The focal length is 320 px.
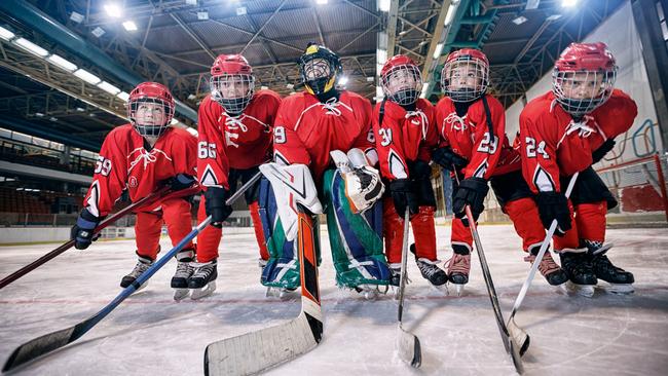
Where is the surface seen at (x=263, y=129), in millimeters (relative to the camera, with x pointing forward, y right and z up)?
(2035, -452, 373)

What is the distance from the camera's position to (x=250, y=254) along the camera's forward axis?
193 inches

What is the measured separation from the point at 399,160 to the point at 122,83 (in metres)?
10.3

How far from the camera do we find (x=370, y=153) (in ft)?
6.23

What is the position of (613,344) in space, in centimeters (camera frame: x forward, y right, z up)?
(99, 87, -49)

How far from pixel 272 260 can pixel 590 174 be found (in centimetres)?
190

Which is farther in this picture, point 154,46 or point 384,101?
point 154,46

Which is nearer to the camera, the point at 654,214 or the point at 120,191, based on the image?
the point at 120,191

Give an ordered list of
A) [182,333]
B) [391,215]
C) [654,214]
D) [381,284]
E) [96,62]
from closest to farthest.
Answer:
[182,333] < [381,284] < [391,215] < [654,214] < [96,62]

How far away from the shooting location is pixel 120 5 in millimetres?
7078

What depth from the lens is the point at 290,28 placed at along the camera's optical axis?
8.67 metres

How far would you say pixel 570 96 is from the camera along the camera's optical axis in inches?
63.8

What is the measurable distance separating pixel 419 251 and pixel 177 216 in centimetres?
162

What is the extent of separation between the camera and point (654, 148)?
625cm

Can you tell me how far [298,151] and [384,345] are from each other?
1.10 meters

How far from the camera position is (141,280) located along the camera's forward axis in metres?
1.57

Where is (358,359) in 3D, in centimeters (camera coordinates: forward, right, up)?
(95, 7, -51)

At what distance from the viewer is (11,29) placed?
6648 mm

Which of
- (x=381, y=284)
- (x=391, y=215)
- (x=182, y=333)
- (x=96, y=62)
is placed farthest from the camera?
(x=96, y=62)

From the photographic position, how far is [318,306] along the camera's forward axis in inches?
49.1

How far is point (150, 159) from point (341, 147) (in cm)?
132

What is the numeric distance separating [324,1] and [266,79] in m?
4.90

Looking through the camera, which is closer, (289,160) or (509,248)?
(289,160)
